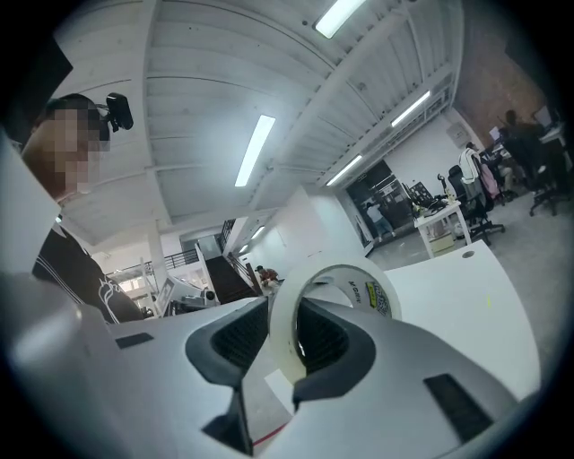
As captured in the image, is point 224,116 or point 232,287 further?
point 232,287

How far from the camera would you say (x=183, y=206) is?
2218 millimetres

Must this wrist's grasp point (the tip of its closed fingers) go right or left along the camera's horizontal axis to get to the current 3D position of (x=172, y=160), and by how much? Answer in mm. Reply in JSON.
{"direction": "left", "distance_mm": 1434}

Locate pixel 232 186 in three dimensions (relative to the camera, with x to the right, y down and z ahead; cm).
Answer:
(-100.2, -87.3, 244.6)

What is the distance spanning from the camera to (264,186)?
2.68m

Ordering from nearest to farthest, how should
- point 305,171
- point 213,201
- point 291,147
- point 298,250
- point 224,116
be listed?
point 224,116, point 291,147, point 213,201, point 305,171, point 298,250

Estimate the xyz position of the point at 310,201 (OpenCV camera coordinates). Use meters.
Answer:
(0.676, -0.773, 3.407)

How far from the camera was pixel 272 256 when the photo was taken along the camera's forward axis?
501.4 centimetres

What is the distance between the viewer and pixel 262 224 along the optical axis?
15.692 ft

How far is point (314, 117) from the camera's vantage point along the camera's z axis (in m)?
1.53

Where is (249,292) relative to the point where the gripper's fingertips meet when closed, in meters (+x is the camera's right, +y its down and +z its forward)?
(-1.236, 2.151, 4.400)

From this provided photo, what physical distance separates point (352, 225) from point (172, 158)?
4.61 metres

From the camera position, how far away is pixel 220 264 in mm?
5906

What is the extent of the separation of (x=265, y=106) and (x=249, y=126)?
32.8cm

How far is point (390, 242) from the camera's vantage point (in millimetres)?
3711

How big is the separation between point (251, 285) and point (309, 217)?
3.48 m

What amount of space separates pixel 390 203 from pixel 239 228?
196.76 inches

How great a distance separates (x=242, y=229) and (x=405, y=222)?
5.25 meters

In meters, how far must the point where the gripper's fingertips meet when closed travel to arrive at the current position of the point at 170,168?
2.18

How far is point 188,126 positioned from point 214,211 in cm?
197.4

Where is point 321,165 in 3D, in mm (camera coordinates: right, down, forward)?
(929, -1657, 3140)

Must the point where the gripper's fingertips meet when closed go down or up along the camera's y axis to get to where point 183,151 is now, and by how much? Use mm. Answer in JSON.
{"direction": "up", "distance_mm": 1053}

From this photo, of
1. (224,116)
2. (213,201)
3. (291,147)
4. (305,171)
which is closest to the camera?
(224,116)

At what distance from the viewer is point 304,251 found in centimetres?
389.1

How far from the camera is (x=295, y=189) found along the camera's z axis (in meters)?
3.65

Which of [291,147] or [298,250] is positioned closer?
[291,147]
